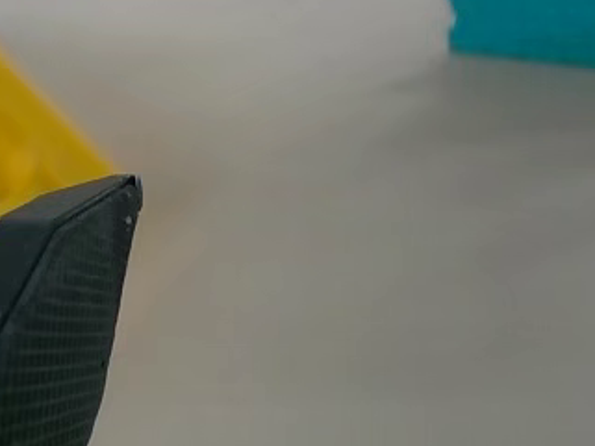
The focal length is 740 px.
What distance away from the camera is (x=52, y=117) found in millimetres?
209

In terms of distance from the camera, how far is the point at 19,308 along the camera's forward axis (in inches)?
2.62

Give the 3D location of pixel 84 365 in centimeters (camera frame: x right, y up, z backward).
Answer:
(-2.2, -1.5, -8.0)

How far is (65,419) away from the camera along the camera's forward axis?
0.247 feet

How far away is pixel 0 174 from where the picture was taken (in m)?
0.241

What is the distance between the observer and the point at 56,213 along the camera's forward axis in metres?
0.082

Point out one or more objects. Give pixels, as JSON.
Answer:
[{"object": "pale desk", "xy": [354, 271]}]

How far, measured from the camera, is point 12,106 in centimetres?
21.5

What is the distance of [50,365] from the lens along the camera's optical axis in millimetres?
72

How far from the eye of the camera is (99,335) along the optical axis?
0.278ft

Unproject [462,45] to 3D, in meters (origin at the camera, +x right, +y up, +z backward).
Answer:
(0.066, 0.071, -0.285)
